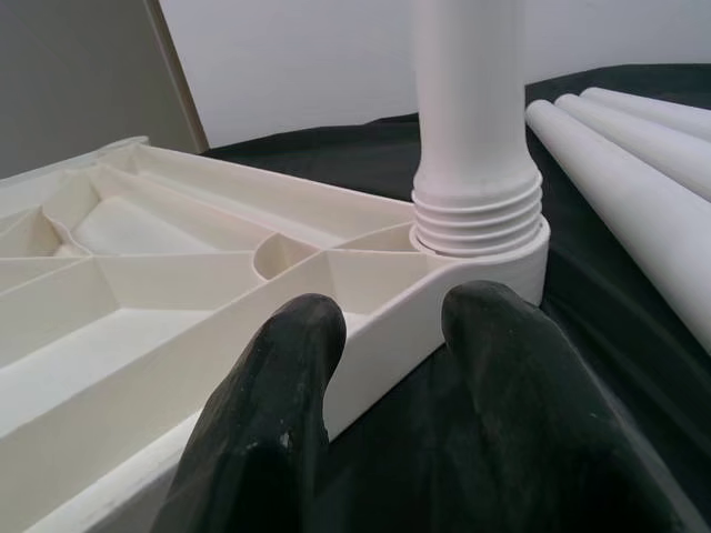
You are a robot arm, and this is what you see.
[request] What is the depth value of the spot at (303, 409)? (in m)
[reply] approximately 0.062 m
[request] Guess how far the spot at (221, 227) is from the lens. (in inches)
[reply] approximately 10.6 in
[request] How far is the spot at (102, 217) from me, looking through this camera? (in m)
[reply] approximately 0.374 m
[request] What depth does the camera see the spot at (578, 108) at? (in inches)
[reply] approximately 13.8 in
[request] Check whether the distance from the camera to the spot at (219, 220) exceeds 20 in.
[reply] nope
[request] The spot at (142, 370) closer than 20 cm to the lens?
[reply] yep
